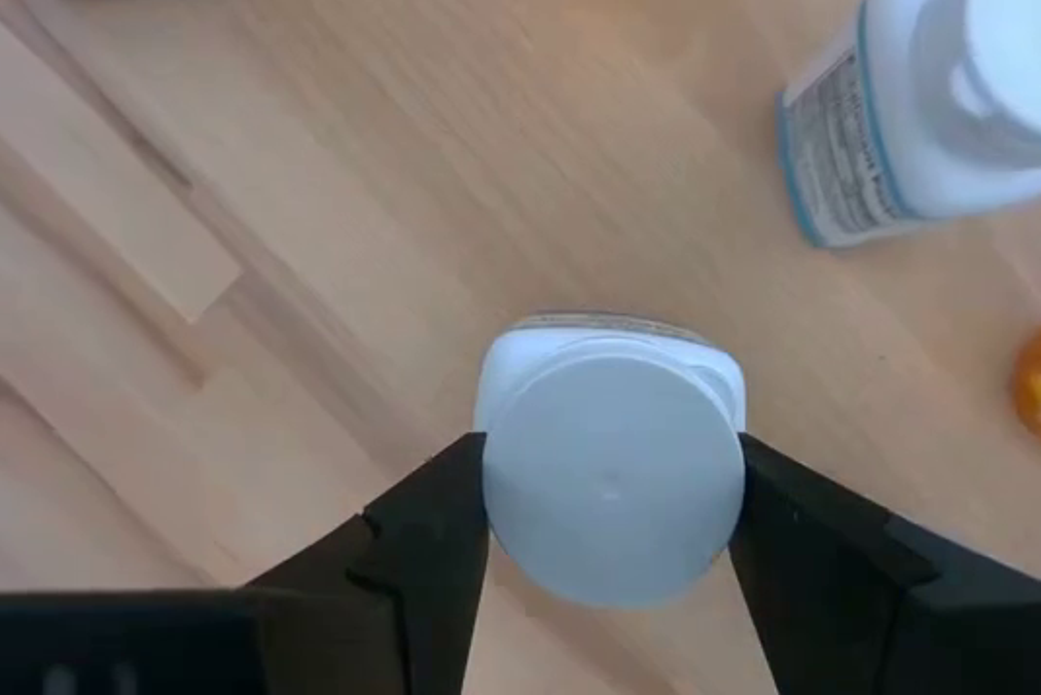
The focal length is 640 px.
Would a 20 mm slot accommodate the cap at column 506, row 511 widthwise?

no

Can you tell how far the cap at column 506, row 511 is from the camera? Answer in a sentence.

The depth of the cap at column 506, row 511 is 94 mm.

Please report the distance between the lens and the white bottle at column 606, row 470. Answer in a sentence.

Measured from the camera, the white bottle at column 606, row 470 is 93 mm away.

